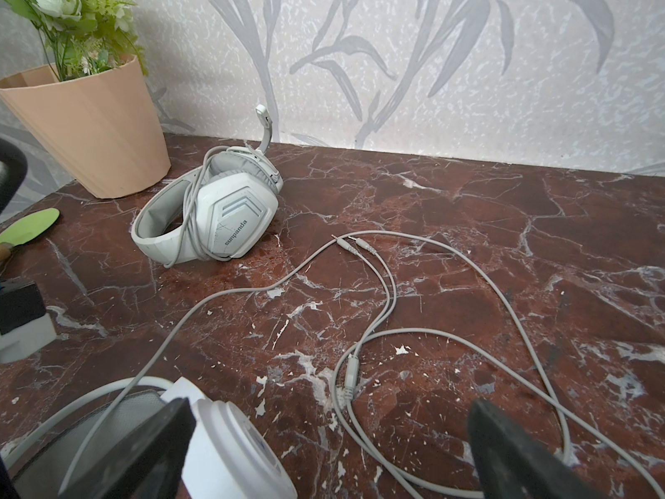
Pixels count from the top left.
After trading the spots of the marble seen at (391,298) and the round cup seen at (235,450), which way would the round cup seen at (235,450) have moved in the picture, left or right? right
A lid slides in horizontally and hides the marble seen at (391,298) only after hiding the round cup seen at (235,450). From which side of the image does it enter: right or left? left
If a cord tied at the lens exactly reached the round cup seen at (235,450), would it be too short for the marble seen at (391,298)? yes
